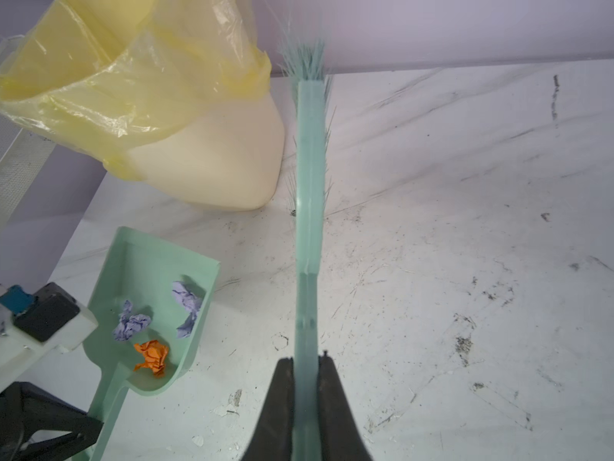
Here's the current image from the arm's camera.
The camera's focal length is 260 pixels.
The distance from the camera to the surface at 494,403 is 0.26 m.
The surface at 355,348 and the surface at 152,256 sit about 0.26 m from each other.
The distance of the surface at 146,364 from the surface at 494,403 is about 0.35 m.
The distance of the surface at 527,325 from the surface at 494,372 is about 0.06 m.
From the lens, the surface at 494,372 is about 0.27 m away.
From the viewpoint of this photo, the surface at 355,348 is 0.32 m away.
